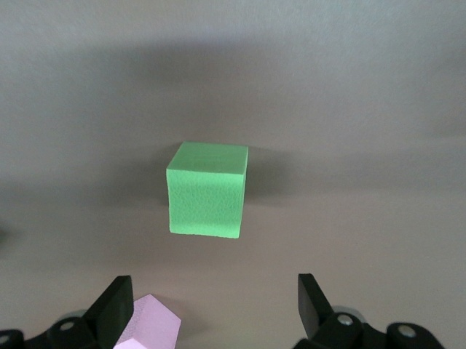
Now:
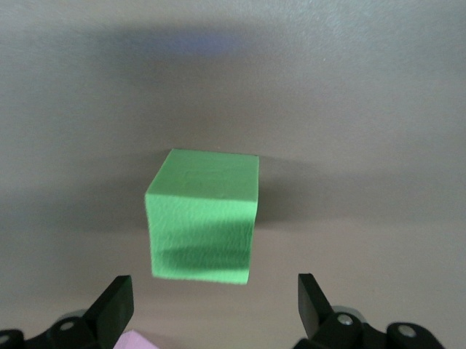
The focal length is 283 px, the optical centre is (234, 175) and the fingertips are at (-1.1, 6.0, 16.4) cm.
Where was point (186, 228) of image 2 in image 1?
[194, 194]
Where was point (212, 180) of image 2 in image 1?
[213, 161]
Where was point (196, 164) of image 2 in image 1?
[201, 151]
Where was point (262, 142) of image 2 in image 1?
[251, 135]
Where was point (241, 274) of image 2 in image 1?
[234, 230]
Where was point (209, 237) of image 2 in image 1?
[210, 200]
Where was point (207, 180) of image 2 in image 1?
[209, 161]
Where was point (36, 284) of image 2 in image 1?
[73, 253]
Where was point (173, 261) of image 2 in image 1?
[185, 219]
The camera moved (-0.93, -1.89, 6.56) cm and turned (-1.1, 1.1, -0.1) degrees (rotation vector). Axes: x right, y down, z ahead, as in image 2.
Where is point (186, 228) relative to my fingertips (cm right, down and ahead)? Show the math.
Same point in image 1: (194, 194)
Lens distortion: small
With the camera's turn undone = (194, 194) rotated by (1.1, -1.1, 0.1) degrees = (188, 189)
Disparity in y = 189 - 228 = -39 px
Pixels from centre = 189 - 175 = 14 px
Depth = (focal length × move down - pixels from centre × move ahead) / disparity = (283 × (-1.89) - 14 × 6.56) / (-39) = (-534.87 - 91.84) / (-39) = -626.71 / (-39) = 16.1 cm
Right of the camera = (x - centre x) × depth / focal length = (186 - 234) × 16.1 / 283 = -2.7 cm
Down from the camera = (y - centre y) × depth / focal length = (228 - 175) × 16.1 / 283 = 3.0 cm
Offset = (right, down, depth) - fingertips = (-2.7, 3.0, 16.1) - (-1.1, 6.0, 16.4) = (-1.6, -3.0, -0.3) cm
Between the fingers? no
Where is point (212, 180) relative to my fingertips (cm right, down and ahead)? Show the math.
Same point in image 1: (213, 161)
Lens distortion: small
With the camera's turn undone = (213, 161) rotated by (1.1, -1.1, 0.1) degrees = (208, 155)
Disparity in y = 155 - 180 = -25 px
Pixels from centre = 155 - 175 = -20 px
Depth = (focal length × move down - pixels from centre × move ahead) / disparity = (283 × (-1.89) - (-20) × 6.56) / (-25) = (-534.87 - (-131.2)) / (-25) = -403.67 / (-25) = 16.1 cm
Right of the camera = (x - centre x) × depth / focal length = (212 - 234) × 16.1 / 283 = -1.3 cm
Down from the camera = (y - centre y) × depth / focal length = (180 - 175) × 16.1 / 283 = 0.3 cm
Offset = (right, down, depth) - fingertips = (-1.3, 0.3, 16.1) - (-1.1, 6.0, 16.4) = (-0.2, -5.7, -0.3) cm
Between the fingers? no
